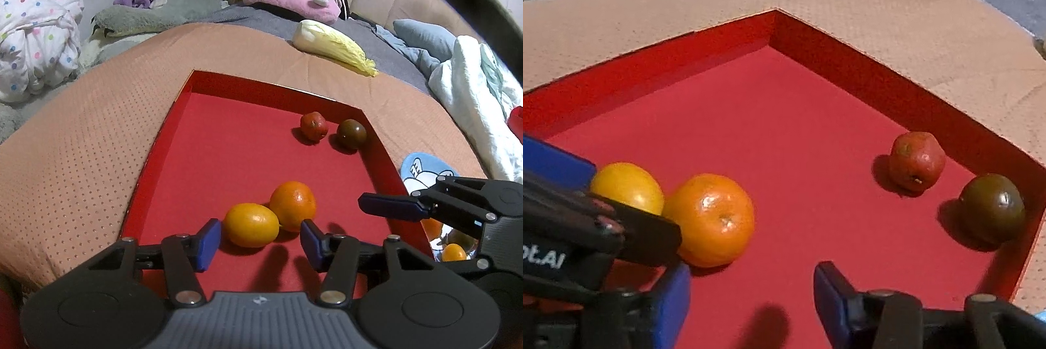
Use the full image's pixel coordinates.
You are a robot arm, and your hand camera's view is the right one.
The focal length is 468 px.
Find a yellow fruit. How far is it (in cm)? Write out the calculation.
Location: (627, 187)
Edges: (595, 173), (664, 196)
Apparent size = sqrt((664 - 595)^2 + (196 - 173)^2) = 73 px
Real size: about 3.2 cm
Depth = focal length * real size / apparent size = 468 * 3.2 / 73 = 20.5 cm
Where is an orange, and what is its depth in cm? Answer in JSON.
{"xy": [711, 218], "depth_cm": 18.4}
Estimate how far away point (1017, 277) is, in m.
0.180
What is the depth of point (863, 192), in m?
0.256
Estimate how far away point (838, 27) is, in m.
0.404
